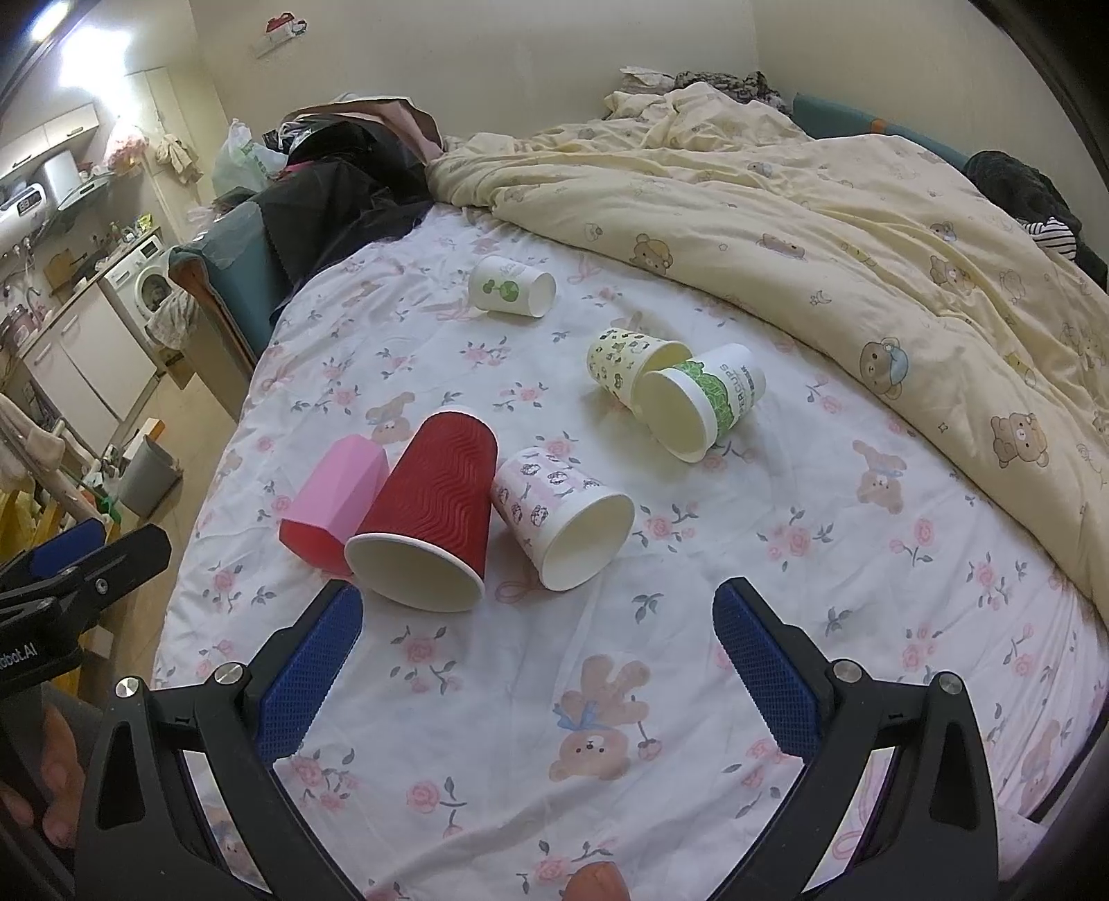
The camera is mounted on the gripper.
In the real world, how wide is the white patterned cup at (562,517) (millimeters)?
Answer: Approx. 59 mm.
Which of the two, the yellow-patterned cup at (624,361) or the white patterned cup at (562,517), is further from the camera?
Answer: The yellow-patterned cup.
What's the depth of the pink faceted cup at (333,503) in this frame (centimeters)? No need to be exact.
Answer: Approx. 26 cm.
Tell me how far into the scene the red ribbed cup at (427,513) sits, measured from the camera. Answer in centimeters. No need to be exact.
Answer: Approx. 23 cm.
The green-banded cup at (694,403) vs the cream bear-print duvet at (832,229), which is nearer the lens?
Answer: The green-banded cup.
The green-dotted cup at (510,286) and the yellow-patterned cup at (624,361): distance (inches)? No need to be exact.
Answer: Approx. 7 in.
